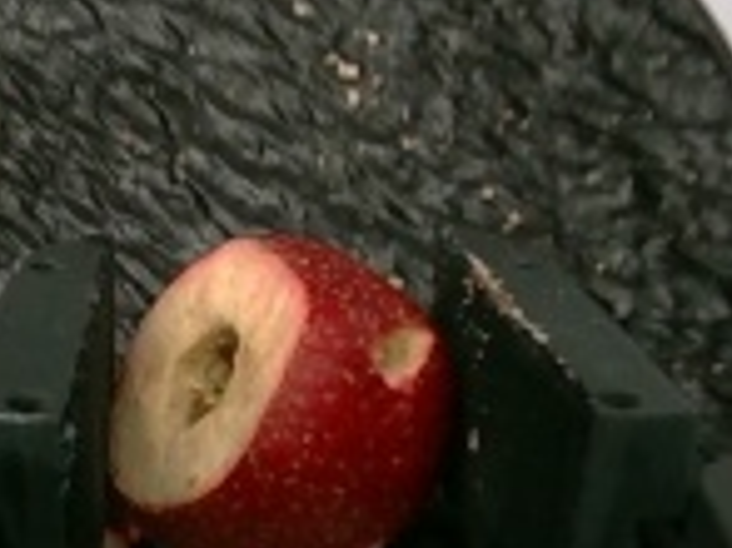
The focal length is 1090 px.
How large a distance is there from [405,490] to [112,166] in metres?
0.084

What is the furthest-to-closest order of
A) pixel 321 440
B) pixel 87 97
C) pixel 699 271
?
pixel 87 97
pixel 699 271
pixel 321 440

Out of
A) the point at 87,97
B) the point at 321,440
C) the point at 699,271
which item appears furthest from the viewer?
the point at 87,97

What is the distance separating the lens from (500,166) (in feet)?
0.465

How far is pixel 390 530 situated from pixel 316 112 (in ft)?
0.241

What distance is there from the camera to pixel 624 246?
129 mm

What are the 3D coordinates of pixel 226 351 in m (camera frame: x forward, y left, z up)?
(0.093, 0.012, -0.007)

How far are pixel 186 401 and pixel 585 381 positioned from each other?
0.110 feet

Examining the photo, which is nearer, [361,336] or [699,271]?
[361,336]

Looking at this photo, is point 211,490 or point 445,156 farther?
point 445,156

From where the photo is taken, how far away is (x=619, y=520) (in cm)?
7.6

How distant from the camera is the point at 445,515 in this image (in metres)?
0.104

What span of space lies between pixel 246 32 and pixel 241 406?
91 millimetres

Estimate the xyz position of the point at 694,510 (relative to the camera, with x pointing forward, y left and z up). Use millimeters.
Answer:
(74, -21, -15)

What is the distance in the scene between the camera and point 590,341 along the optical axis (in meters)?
0.083

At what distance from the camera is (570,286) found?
0.092 metres

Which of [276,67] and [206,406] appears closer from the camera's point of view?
[206,406]

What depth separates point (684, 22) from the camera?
141 mm

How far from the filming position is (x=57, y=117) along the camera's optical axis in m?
0.165

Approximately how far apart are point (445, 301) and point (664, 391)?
0.029 m

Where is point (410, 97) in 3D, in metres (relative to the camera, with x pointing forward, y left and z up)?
(0.152, -0.006, 0.024)

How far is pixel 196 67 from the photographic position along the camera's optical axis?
164mm

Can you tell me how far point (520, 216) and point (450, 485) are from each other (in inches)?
1.83
